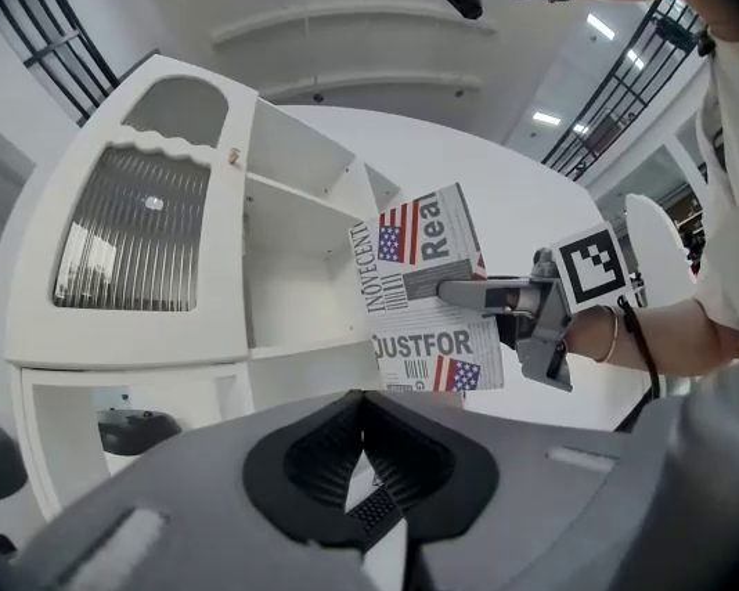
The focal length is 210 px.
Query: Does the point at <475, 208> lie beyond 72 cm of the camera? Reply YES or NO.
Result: YES
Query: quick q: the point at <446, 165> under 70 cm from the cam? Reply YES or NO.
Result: NO
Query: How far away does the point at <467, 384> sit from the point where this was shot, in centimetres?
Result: 24.7
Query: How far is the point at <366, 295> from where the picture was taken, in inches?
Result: 12.4
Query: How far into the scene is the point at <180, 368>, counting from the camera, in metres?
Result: 0.180
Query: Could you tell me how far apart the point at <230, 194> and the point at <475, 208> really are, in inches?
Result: 51.4
